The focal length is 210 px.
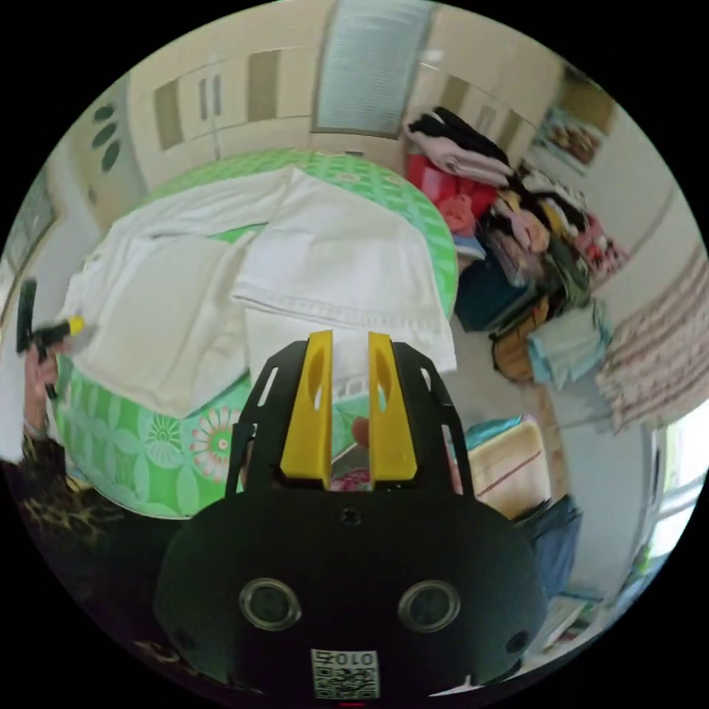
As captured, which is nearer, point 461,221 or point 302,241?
point 302,241

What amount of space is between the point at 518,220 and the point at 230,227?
4.763ft

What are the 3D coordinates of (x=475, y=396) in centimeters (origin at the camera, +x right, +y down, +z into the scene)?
(81.1, 23.0, 131.4)

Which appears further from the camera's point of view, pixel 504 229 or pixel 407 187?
pixel 504 229

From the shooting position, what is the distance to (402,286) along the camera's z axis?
1.096ft

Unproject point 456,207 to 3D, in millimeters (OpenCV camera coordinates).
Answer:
(521, -830, 863)

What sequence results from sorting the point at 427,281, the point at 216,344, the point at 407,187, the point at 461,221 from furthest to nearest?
1. the point at 461,221
2. the point at 407,187
3. the point at 427,281
4. the point at 216,344

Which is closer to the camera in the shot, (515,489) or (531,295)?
(515,489)

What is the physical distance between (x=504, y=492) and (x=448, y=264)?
758mm

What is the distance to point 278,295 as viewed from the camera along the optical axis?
0.896 feet

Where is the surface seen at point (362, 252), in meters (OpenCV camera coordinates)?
(0.007, -0.197, 0.340)

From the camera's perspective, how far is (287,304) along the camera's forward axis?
0.27 meters

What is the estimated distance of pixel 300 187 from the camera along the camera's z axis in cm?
41.5

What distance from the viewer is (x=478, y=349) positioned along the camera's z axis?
146.7 centimetres

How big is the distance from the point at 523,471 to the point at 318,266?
0.92 m

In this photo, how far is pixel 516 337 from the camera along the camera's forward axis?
46.97 inches

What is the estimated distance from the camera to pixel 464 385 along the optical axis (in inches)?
52.80

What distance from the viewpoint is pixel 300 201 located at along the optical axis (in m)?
0.39

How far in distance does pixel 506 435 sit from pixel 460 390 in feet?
2.34

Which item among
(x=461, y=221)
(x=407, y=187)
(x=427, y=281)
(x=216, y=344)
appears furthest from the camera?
(x=461, y=221)

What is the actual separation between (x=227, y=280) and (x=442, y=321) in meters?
0.36

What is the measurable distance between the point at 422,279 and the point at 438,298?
4.6cm

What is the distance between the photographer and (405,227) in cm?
39.3
